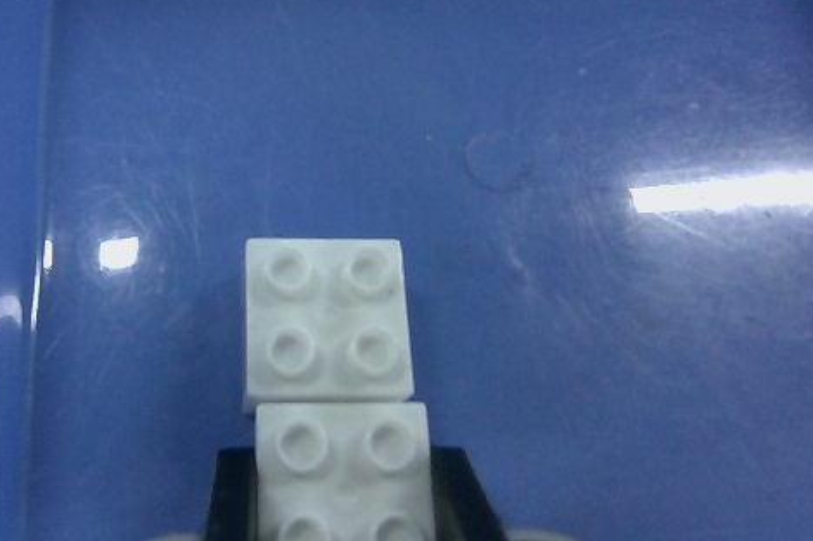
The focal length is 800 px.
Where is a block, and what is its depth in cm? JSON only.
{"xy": [345, 481], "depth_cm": 13.9}
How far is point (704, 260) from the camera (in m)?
0.189
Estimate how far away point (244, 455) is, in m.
0.148
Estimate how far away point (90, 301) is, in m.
0.173
